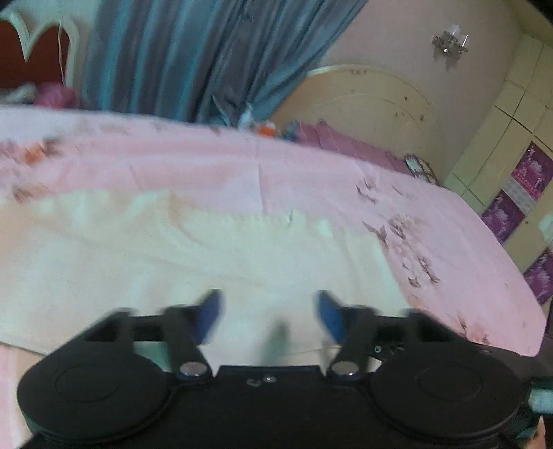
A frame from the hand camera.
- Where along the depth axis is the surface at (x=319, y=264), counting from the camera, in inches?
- I'd say 10in.
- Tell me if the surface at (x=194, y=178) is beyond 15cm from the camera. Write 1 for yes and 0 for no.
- 1
